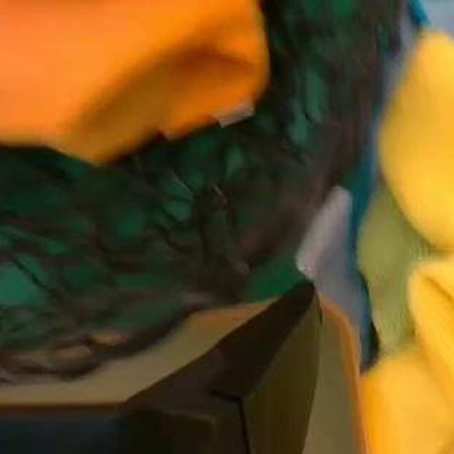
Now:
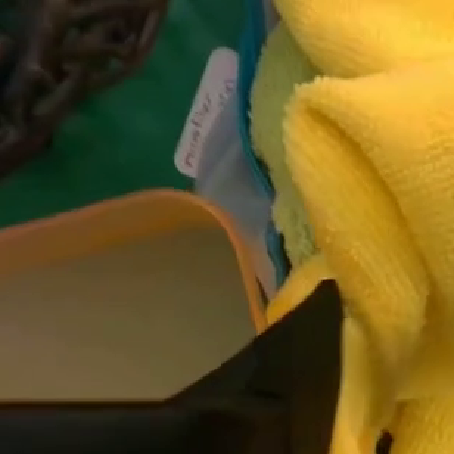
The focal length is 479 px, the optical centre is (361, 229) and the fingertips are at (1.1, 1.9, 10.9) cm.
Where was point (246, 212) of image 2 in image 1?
[350, 310]
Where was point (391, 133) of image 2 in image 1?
out of view
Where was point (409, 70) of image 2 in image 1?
out of view
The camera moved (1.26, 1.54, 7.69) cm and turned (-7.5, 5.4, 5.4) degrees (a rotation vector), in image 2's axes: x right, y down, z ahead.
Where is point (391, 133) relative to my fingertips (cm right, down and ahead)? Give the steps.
Match in image 1: out of view, so can't triangulate
Depth ≈ 9.0 cm
Right of the camera = (x - centre x) · depth / focal length = (391 - 361) · 9.0 / 479 = 0.6 cm
Down from the camera = (y - centre y) · depth / focal length = (133 - 229) · 9.0 / 479 = -1.8 cm
Offset = (right, down, depth) - fingertips = (0.6, -1.8, 9.0) - (1.1, 1.9, 10.9) = (-0.5, -3.7, -1.9) cm
Between the fingers? no
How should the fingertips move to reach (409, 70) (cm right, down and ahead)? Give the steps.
Match in image 1: out of view, so can't triangulate
Depth ≈ 9.8 cm
Right of the camera = (x - centre x) · depth / focal length = (409 - 361) · 9.8 / 479 = 1.0 cm
Down from the camera = (y - centre y) · depth / focal length = (70 - 229) · 9.8 / 479 = -3.3 cm
Offset = (right, down, depth) - fingertips = (1.0, -3.3, 9.8) - (1.1, 1.9, 10.9) = (-0.1, -5.2, -1.1) cm
Between the fingers? no
